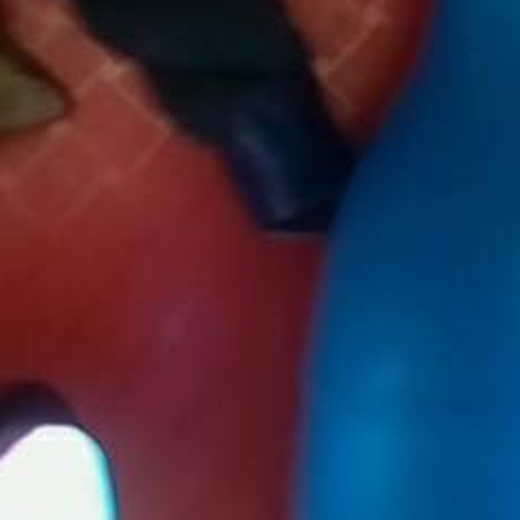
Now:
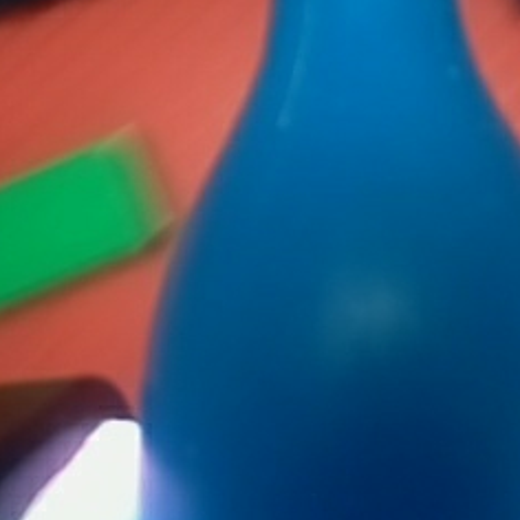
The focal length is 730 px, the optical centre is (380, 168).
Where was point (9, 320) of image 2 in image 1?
out of view
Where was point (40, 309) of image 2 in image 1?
out of view
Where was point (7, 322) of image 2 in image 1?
out of view
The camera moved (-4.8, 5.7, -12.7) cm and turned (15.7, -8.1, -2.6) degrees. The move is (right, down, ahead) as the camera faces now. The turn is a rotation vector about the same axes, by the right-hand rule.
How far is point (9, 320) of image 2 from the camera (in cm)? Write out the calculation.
Match in image 1: out of view, so can't triangulate
Estimated depth ≈ 19.8 cm
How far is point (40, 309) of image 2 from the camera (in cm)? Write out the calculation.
Match in image 1: out of view, so can't triangulate
Estimated depth ≈ 19.8 cm
